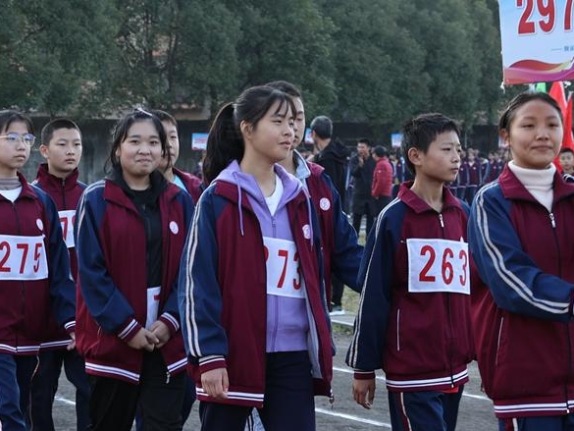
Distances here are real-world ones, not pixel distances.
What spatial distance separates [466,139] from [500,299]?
54495 mm

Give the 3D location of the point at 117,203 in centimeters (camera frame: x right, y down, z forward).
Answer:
(-79, -6, 765)

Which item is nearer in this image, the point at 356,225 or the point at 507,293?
the point at 507,293

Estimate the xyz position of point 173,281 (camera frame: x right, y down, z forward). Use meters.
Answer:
(-0.53, 0.31, 7.69)

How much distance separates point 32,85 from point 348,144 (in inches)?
559

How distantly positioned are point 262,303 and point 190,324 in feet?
0.96

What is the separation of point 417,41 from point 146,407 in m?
48.5

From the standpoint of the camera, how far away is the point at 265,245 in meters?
6.50

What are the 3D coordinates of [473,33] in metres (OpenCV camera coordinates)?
(6.50, -6.36, 58.52)

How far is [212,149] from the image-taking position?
692 centimetres

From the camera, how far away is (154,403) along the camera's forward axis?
7.37m

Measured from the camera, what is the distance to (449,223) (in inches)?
284

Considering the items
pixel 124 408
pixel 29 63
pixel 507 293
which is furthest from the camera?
pixel 29 63

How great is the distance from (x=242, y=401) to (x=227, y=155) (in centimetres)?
113

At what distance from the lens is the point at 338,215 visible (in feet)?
25.8

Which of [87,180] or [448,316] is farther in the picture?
[87,180]

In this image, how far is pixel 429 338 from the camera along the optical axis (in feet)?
23.1

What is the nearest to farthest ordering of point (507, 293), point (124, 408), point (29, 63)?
1. point (507, 293)
2. point (124, 408)
3. point (29, 63)

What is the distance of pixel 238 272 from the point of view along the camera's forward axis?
21.1ft

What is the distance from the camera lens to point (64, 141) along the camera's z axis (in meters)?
8.94

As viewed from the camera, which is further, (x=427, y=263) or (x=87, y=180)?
(x=87, y=180)

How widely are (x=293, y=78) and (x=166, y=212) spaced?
139ft

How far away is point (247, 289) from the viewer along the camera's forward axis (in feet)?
21.1
